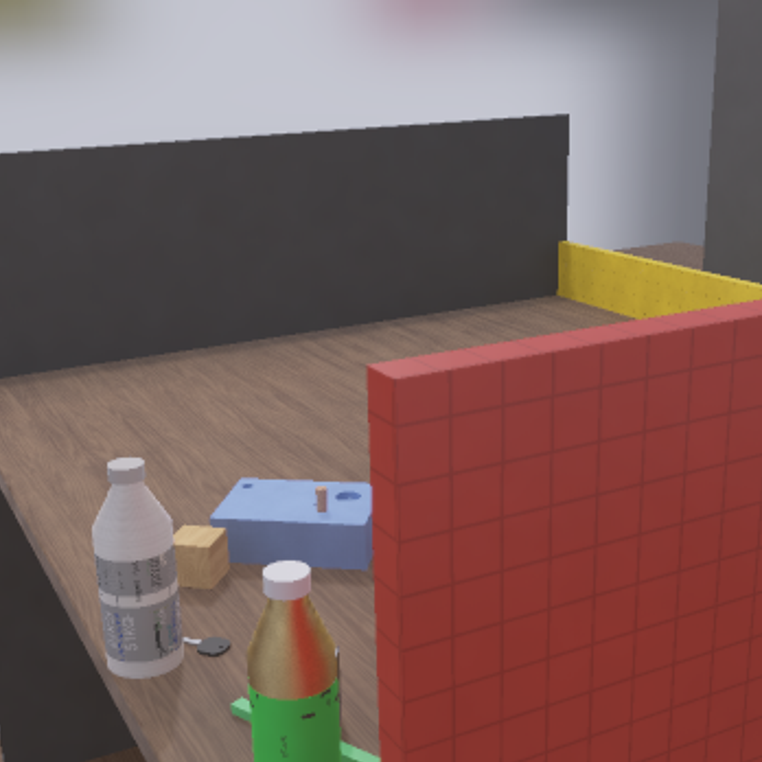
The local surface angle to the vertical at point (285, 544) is 0°.
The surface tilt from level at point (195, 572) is 90°.
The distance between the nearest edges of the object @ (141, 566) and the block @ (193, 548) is 10.0 centimeters.
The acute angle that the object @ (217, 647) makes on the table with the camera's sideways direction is 25°.
